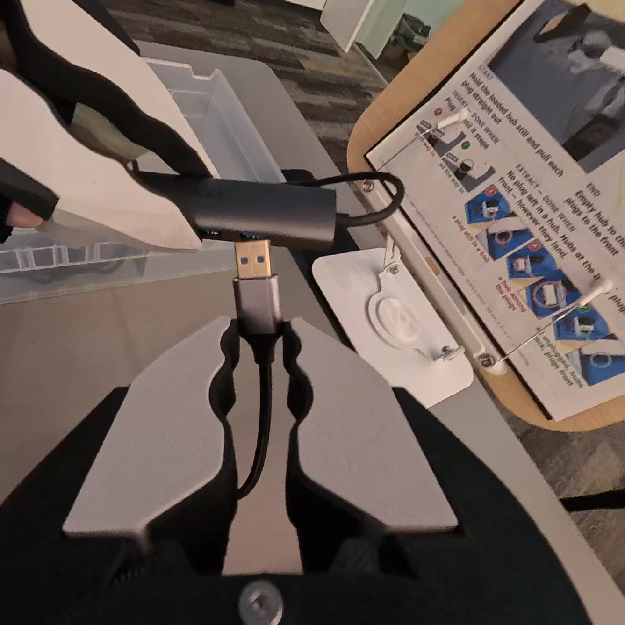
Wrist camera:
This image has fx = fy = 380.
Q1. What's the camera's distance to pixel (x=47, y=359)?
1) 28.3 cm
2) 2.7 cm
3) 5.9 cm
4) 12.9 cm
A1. 1)

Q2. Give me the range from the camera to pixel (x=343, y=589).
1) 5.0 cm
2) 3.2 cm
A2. 1)

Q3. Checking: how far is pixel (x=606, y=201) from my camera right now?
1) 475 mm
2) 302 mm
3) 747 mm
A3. 2)

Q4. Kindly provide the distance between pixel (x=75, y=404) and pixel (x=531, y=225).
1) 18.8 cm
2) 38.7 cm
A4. 2)

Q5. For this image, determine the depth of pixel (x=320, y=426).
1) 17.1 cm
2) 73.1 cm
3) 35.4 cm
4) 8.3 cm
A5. 4)

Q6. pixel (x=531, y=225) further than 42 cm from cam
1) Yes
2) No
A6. 2)

